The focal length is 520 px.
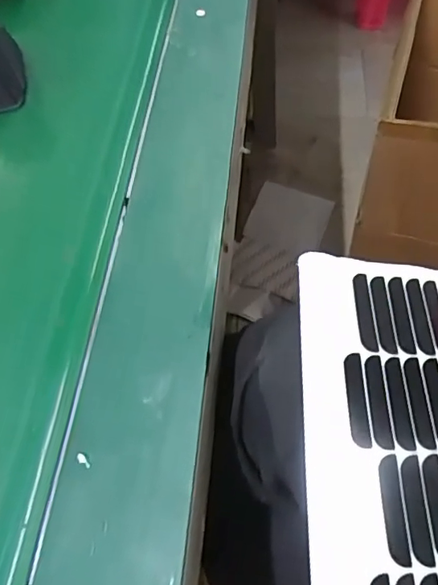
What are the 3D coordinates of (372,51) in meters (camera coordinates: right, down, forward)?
(0.434, -0.676, 1.381)

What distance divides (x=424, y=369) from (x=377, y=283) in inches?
1.73

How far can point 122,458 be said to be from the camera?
0.208 metres

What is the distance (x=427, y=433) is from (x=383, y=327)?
0.154ft

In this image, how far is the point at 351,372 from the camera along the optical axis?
20.9 cm

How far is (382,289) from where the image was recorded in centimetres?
23.1

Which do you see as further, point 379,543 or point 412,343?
point 412,343

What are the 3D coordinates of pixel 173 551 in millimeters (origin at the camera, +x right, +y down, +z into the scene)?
(-15, 91, 190)

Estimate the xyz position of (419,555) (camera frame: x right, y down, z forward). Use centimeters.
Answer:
(7.2, 9.3, 18.0)

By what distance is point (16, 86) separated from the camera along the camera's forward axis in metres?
0.331

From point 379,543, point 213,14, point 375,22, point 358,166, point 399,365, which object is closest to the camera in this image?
point 379,543

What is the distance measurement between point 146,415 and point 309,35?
5.112 ft

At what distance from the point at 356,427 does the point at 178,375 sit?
77 mm

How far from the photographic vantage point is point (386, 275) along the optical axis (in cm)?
23.6

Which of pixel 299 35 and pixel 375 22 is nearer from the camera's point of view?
pixel 299 35

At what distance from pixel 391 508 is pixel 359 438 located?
0.027 meters

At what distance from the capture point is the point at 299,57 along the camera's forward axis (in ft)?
4.920

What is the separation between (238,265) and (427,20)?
609 millimetres

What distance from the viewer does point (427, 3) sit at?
2.176 feet

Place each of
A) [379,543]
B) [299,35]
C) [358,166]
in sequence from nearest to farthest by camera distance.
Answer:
[379,543] < [358,166] < [299,35]

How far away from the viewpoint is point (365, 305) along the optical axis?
225mm

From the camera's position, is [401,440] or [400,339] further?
[400,339]

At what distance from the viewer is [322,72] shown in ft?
4.517
